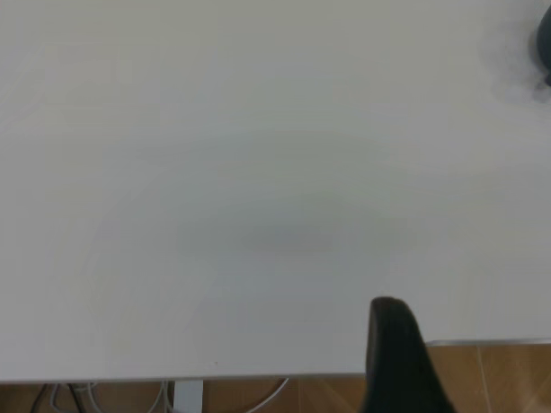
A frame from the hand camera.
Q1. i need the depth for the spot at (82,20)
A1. Seen from the camera, the spot at (82,20) lies at a depth of 56.9 centimetres.

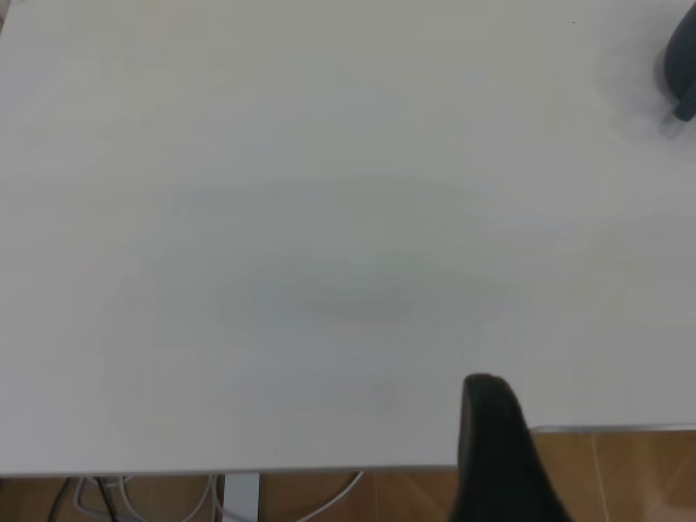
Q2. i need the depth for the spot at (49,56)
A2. Seen from the camera, the spot at (49,56) lies at a depth of 55.7 centimetres.

